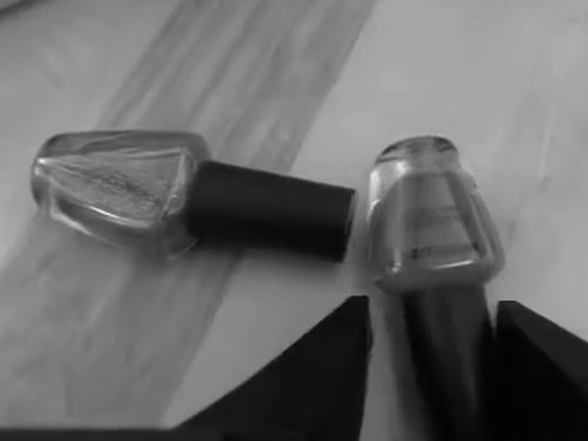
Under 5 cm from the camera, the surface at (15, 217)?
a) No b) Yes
a
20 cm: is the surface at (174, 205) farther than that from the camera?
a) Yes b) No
b
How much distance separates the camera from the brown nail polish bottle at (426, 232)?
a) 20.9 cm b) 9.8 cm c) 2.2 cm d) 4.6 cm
b
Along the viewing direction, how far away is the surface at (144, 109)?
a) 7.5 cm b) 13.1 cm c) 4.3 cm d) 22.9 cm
b
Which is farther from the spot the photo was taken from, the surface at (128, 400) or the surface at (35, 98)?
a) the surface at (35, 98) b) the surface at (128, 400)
a
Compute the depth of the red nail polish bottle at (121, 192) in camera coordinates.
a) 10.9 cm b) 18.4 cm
a
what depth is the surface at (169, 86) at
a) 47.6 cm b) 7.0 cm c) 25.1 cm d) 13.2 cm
d
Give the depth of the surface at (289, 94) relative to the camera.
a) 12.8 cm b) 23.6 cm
a
